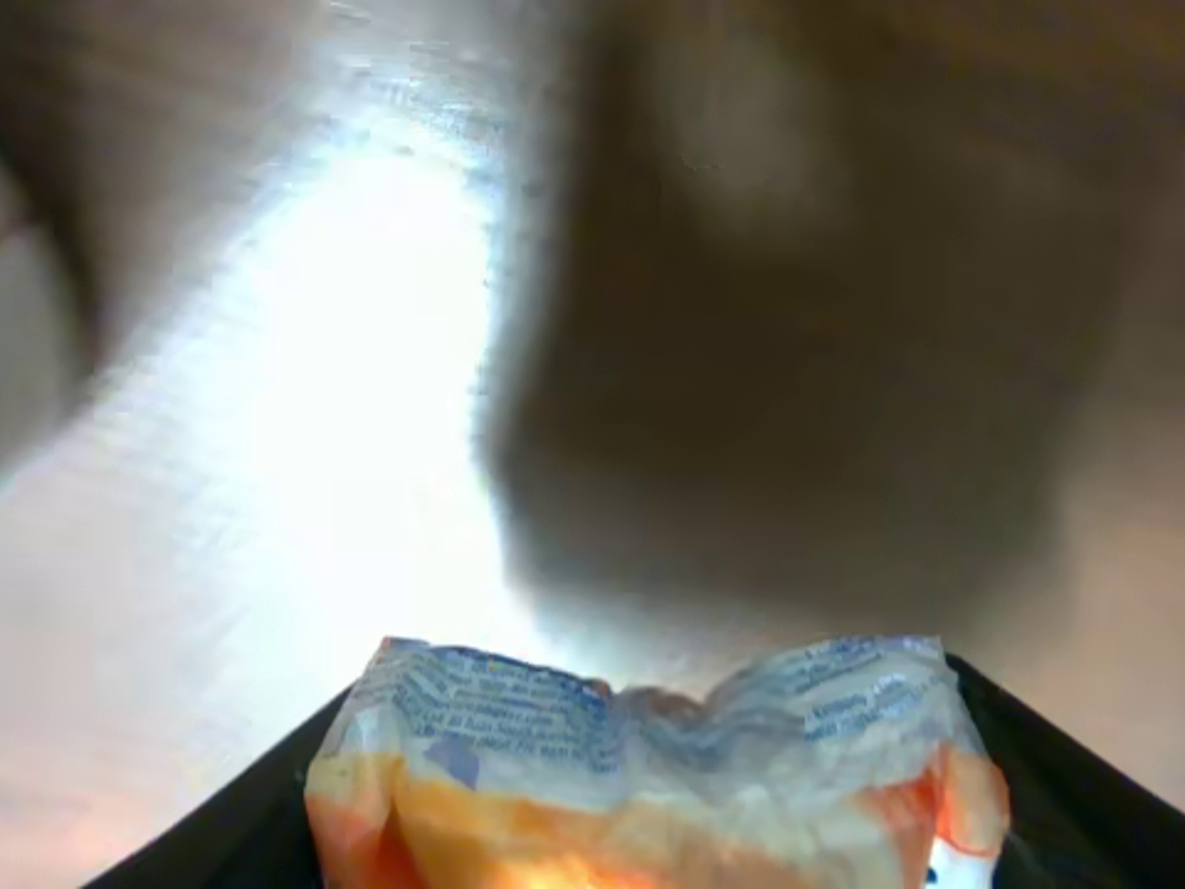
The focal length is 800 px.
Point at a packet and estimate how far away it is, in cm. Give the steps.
Pixel: (507, 776)
Edge pixels: (314, 763), (988, 763)
Apparent span = 988 - 314 = 674 px
True span: about 6.1 cm
Distance from the camera = focal length * true span / apparent span = 800 * 6.1 / 674 = 7.2 cm
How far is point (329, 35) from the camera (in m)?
0.082
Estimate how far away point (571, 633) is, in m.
0.127
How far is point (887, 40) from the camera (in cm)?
8.0
